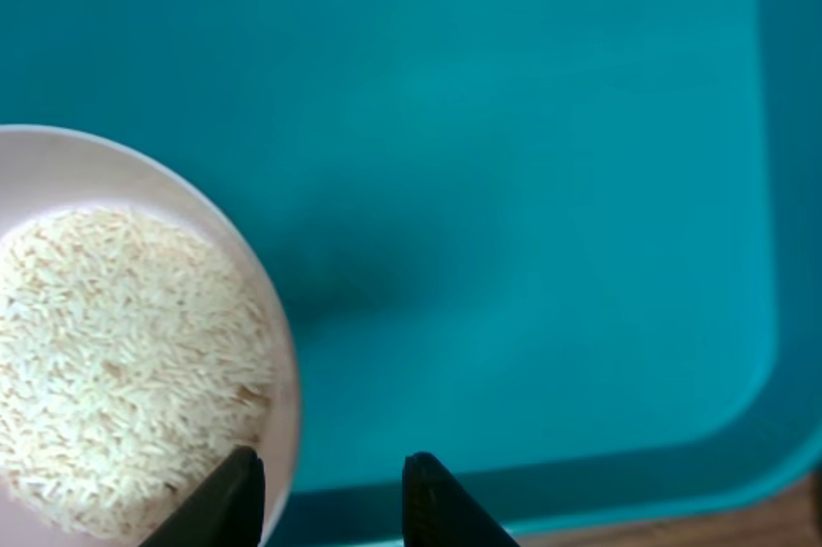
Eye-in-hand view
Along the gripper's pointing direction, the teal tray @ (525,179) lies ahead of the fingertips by 3.4 inches.
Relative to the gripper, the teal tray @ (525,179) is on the right.
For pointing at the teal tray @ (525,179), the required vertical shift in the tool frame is up.
